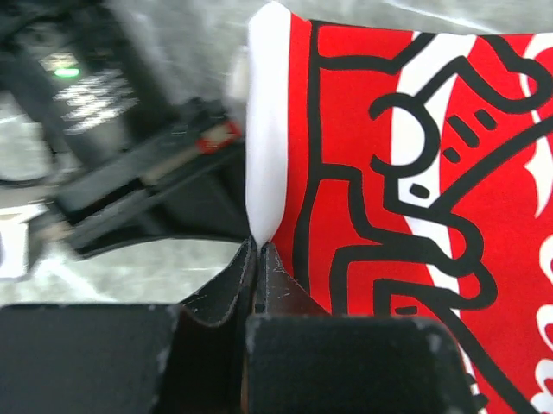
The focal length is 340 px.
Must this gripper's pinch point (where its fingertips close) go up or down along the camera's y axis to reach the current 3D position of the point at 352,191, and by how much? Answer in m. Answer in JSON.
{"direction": "up", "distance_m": 0.028}

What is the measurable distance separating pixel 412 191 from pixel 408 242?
0.029m

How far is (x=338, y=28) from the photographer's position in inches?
7.72

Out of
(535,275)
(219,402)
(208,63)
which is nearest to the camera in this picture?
(219,402)

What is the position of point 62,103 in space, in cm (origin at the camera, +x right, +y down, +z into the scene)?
(-8.7, -4.3, 13.7)

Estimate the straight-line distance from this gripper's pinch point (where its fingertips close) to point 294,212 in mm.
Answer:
47

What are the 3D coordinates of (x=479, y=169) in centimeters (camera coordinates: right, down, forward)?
(11.7, -2.3, 19.3)

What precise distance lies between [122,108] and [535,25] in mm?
233

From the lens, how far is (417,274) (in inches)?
7.57

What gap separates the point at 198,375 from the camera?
0.161 ft

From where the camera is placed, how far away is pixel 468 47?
19.5cm

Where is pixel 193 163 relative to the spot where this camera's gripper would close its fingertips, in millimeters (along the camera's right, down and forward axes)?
(-32, -39, 7)

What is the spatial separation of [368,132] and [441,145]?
0.140ft

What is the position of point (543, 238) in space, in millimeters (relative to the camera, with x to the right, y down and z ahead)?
(152, 17, 190)

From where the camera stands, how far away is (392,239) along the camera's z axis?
193mm

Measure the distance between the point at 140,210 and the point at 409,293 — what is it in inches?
5.96

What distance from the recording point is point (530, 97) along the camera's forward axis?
0.191m

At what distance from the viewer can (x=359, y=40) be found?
0.196m

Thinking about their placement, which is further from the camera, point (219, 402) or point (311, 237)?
point (311, 237)

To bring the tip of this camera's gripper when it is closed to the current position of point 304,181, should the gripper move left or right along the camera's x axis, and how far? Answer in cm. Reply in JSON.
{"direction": "right", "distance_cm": 2.2}

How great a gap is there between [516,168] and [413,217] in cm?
6.5

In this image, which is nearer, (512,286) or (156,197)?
(156,197)

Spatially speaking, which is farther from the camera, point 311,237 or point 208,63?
point 208,63

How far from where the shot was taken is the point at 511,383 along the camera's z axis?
189 millimetres

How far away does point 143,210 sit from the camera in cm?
15.9

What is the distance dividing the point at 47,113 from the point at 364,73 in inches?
6.33

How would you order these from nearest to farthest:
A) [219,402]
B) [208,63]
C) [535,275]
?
1. [219,402]
2. [535,275]
3. [208,63]
